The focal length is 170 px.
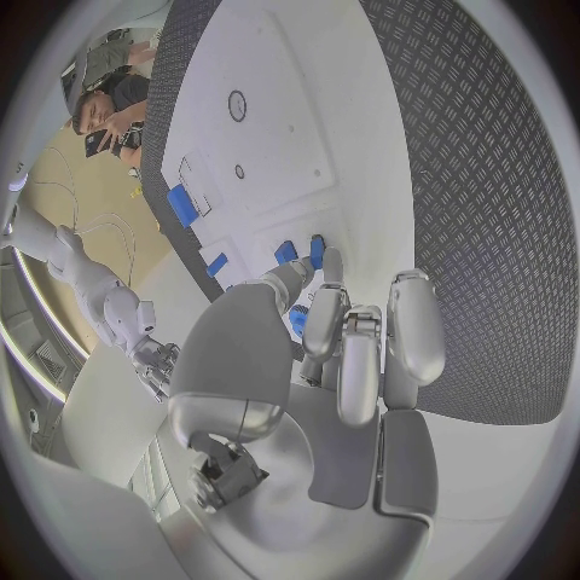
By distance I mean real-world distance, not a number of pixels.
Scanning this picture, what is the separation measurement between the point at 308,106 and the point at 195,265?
1.695 ft

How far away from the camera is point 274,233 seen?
0.171m

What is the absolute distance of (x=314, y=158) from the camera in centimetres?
10.1

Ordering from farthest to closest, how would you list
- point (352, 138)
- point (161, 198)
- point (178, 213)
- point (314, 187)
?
point (161, 198) → point (178, 213) → point (314, 187) → point (352, 138)

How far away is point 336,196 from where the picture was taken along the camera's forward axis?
11.1 cm

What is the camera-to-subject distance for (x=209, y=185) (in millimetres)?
177

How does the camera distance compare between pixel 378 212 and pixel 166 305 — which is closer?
pixel 378 212

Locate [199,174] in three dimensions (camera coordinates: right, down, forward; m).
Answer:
(-0.115, -0.116, 0.166)

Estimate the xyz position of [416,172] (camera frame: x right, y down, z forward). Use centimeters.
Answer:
(8.1, -6.3, 8.0)

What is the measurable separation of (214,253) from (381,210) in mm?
276

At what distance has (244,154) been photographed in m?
0.128

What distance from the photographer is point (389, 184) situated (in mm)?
87

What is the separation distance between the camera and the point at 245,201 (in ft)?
0.540

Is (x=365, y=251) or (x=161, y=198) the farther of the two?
(x=161, y=198)

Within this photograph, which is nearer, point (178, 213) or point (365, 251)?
point (365, 251)

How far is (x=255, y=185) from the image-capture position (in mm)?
144

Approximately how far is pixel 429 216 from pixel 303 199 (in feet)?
0.320

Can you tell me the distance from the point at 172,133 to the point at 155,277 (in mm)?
2024

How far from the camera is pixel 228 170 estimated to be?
0.500 feet

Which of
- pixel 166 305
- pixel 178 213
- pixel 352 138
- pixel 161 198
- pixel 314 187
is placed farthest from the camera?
pixel 166 305

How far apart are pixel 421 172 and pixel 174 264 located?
2230mm

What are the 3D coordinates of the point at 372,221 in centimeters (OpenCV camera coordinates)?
(5.8, -4.1, 10.8)

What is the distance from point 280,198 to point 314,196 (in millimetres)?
34
